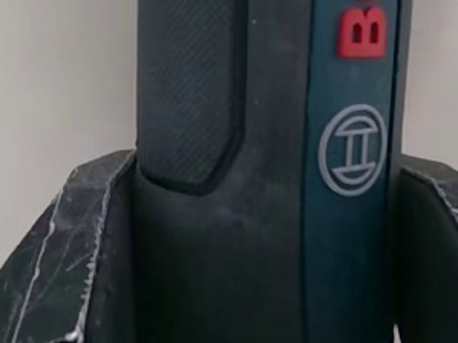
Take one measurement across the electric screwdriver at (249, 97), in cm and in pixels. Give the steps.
Physical size ≈ 3.3 cm
Opposite edges: (138, 96), (402, 100)
Apparent size = √((402 − 138)² + (100 − 96)²) = 264 px
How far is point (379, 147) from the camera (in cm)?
7.3
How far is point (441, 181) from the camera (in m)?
0.08
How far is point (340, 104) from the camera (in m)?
0.07
